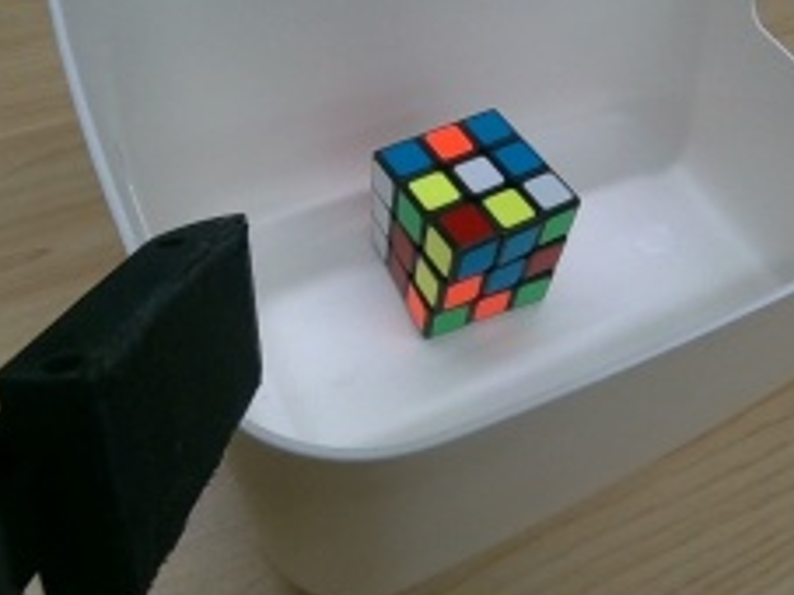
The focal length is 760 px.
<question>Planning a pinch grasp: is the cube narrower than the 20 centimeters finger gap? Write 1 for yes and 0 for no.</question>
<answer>1</answer>
